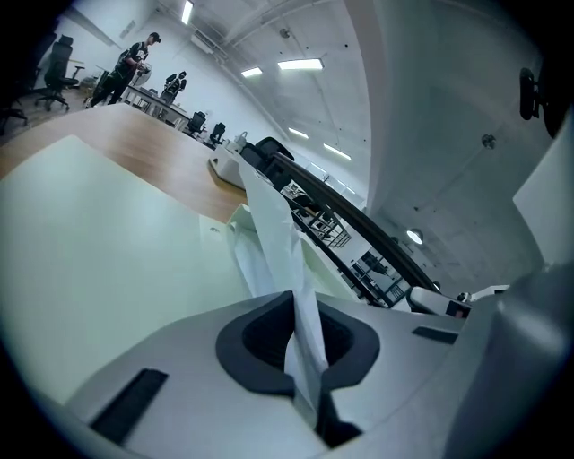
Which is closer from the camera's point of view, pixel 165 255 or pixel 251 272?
pixel 165 255

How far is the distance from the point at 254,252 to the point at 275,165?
0.780m

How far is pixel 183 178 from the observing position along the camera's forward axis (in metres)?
0.261

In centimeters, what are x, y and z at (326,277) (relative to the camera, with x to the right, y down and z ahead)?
(8.7, 11.5, 29.5)

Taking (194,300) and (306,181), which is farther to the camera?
(306,181)

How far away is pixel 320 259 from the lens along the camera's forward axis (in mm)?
310

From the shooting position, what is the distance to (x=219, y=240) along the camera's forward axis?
203 mm

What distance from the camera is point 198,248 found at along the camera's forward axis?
160 mm

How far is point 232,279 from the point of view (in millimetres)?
164

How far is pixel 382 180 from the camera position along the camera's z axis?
103.58 inches

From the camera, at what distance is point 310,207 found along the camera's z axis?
218.0 cm

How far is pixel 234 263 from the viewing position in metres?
0.190

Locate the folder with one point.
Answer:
(108,243)

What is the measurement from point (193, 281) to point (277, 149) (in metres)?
1.052

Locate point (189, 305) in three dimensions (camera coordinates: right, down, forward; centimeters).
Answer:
(-9.1, 7.3, 10.0)

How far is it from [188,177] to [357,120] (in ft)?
13.783

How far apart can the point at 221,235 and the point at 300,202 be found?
185.3 cm

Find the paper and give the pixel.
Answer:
[273,233]

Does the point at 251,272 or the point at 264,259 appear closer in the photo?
the point at 251,272
